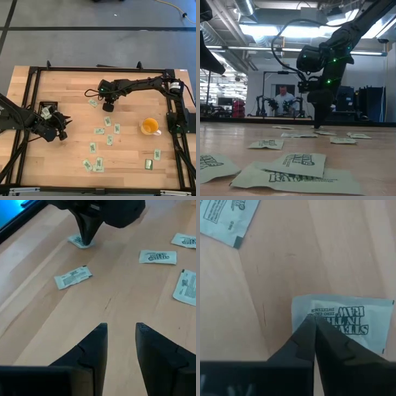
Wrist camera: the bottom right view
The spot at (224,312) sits 9.1 cm from the camera.
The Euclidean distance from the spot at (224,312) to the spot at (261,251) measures 3.7 cm.
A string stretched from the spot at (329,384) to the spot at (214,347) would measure 6.2 cm.
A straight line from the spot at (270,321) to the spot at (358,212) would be 7.3 cm long.
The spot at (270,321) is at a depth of 9.4 cm.
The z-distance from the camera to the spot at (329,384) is 7.3 cm.
